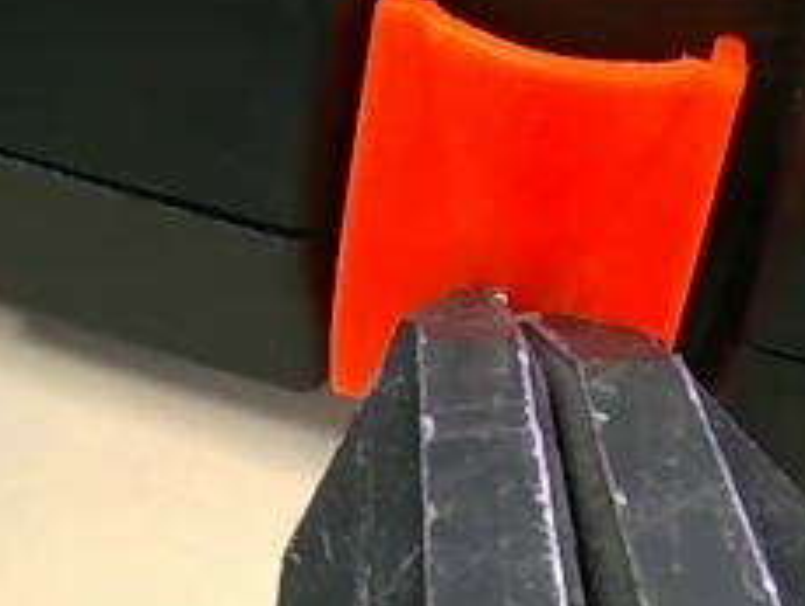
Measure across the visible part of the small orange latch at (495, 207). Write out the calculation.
Actual span: about 2.7 cm
Edges: (350, 178), (696, 247)
Span in the image = sqrt((696 - 350)^2 + (247 - 178)^2) = 353 px
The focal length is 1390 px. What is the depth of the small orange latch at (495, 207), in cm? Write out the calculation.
Distance from the camera = focal length * actual span / span in the image = 1390 * 2.7 / 353 = 10.6 cm
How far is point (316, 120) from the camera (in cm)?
10.9
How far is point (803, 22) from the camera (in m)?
0.100
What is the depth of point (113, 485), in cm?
12.6
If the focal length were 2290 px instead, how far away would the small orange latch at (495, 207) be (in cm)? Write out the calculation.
Distance from the camera = focal length * actual span / span in the image = 2290 * 2.7 / 353 = 17.5 cm
